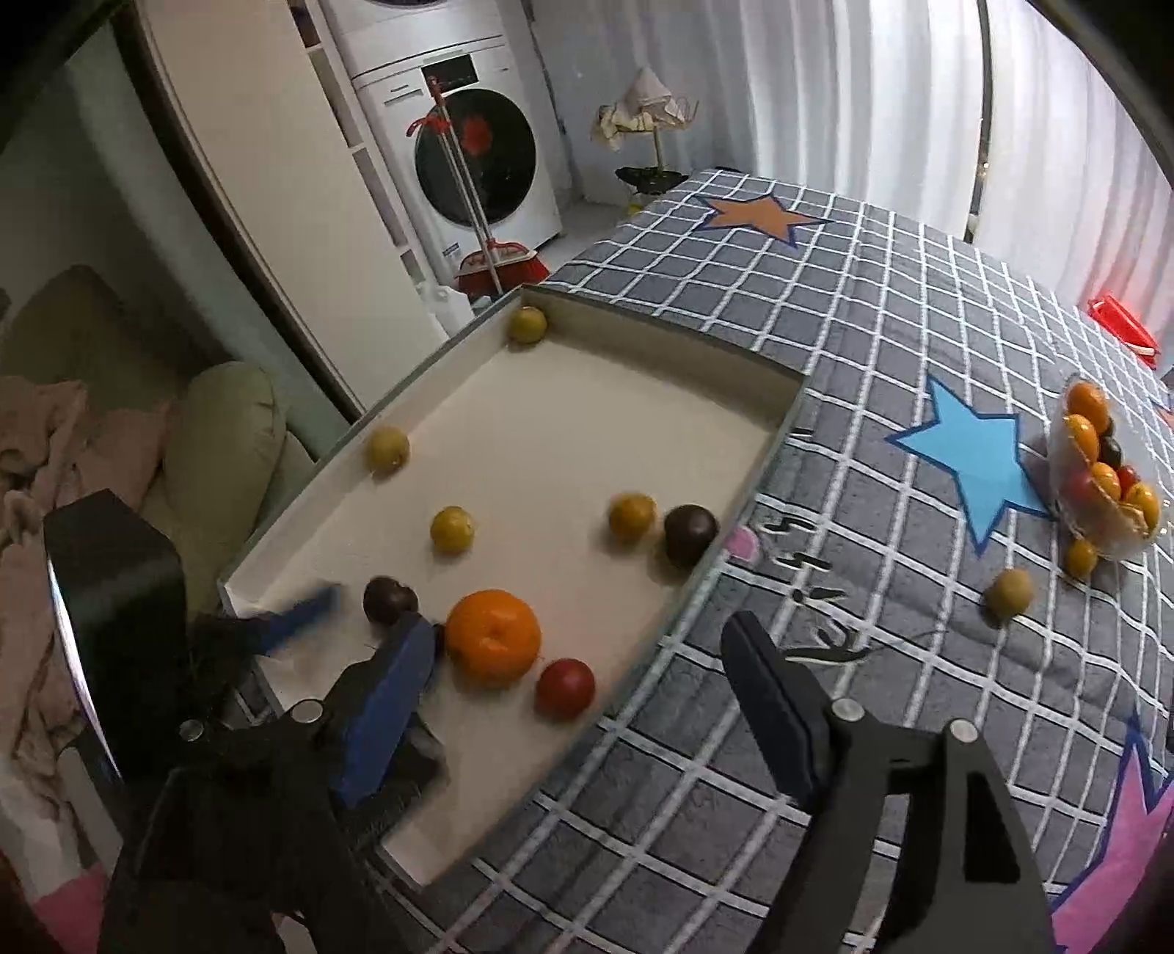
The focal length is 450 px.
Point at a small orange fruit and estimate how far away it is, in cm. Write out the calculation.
Position in the image: (491, 630)
Opposite edges: (458, 602), (527, 671)
Span in the image = sqrt((527 - 458)**2 + (671 - 602)**2) = 98 px
Real span ~ 3.8 cm
Depth = focal length * real span / span in the image = 450 * 3.8 / 98 = 17.4 cm
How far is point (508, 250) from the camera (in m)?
1.117
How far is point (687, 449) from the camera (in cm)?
23.2
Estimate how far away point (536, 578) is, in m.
0.208
